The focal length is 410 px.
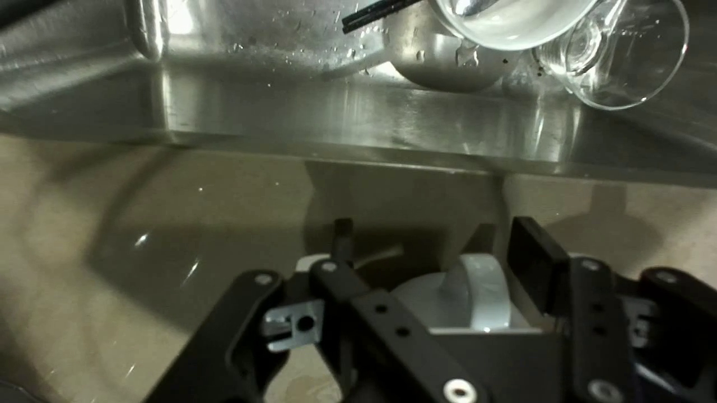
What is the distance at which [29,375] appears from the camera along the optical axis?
21.9cm

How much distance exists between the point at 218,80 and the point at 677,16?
0.325 meters

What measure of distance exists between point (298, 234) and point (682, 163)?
22.7 centimetres

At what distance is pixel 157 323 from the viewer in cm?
20.6

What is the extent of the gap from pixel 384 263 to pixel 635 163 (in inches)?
7.46

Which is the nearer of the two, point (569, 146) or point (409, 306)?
point (409, 306)

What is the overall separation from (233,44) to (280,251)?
0.207 metres

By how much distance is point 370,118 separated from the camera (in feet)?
1.030

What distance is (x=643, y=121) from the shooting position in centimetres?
28.0

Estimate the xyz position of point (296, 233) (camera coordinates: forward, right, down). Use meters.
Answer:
(0.186, -0.029, 0.014)

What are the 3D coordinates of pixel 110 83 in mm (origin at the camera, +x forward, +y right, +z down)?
(256, -156, -74)

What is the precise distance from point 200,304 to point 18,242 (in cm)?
8.3

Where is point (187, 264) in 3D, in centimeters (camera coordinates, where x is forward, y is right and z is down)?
(19.1, -8.1, 2.9)

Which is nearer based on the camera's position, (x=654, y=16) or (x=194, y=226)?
(x=194, y=226)

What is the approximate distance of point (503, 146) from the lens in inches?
12.55

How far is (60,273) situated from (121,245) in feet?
0.115

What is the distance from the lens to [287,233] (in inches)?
7.32

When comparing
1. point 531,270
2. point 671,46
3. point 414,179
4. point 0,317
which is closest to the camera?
point 531,270

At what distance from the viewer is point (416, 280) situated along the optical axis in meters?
0.181

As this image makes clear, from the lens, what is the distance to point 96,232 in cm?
18.3

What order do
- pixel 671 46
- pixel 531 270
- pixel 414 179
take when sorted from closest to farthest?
1. pixel 531 270
2. pixel 414 179
3. pixel 671 46

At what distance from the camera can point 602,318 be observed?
0.091 meters
